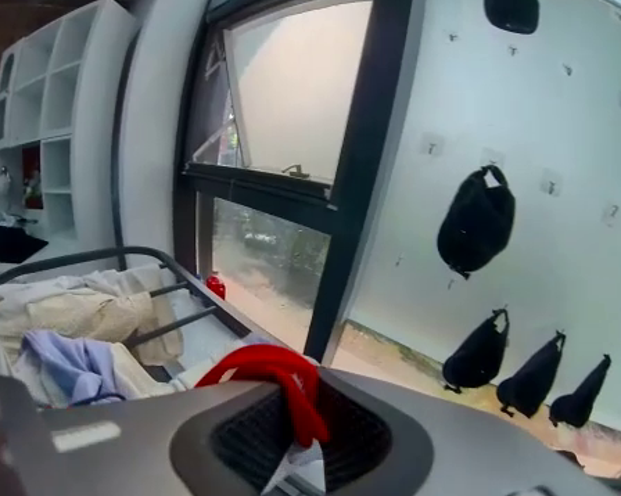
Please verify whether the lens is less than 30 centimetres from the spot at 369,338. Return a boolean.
False
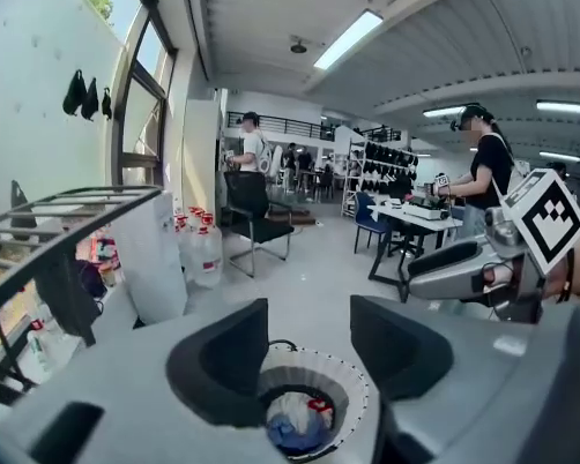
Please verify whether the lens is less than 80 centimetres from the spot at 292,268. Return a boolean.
False
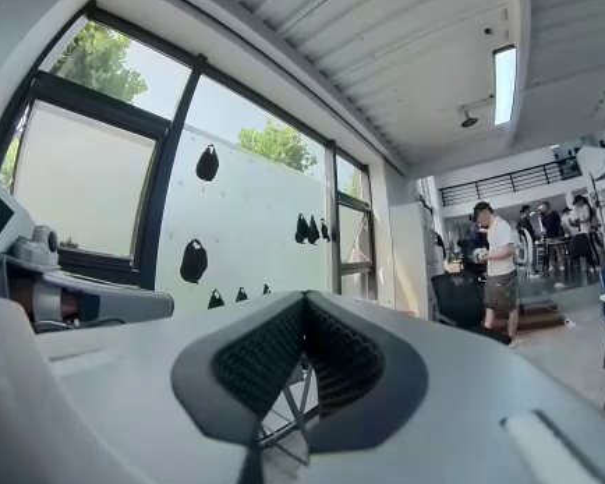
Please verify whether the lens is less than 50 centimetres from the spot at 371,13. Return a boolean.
False
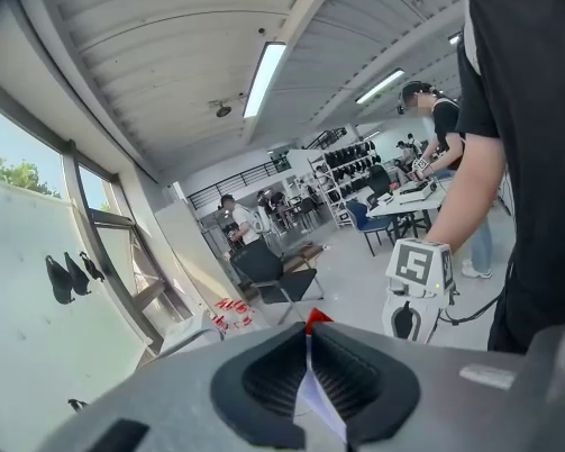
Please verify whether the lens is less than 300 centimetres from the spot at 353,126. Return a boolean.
False
